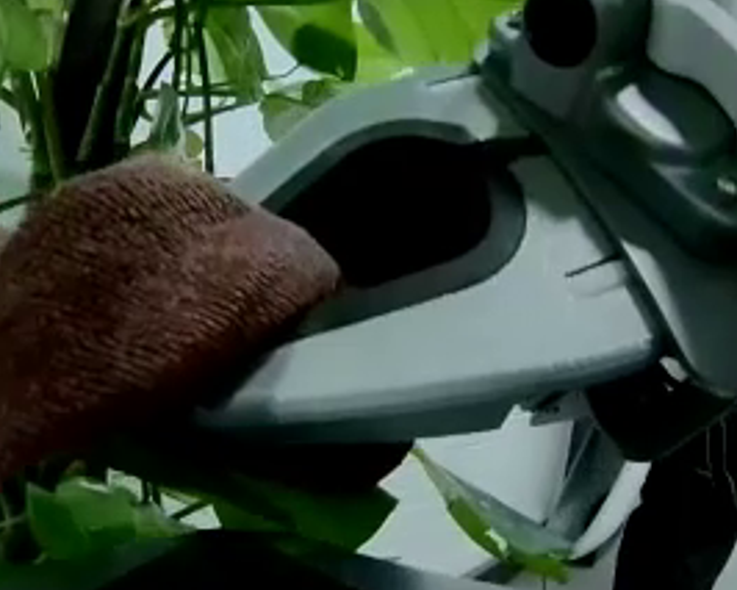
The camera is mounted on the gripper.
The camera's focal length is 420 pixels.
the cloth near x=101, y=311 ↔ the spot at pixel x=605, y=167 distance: 125 millimetres
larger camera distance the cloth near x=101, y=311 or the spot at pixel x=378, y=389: the spot at pixel x=378, y=389
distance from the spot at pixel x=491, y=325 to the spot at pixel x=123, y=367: 77 millimetres
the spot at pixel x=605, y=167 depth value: 112 millimetres
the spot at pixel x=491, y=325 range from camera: 97 millimetres
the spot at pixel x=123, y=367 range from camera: 60 millimetres
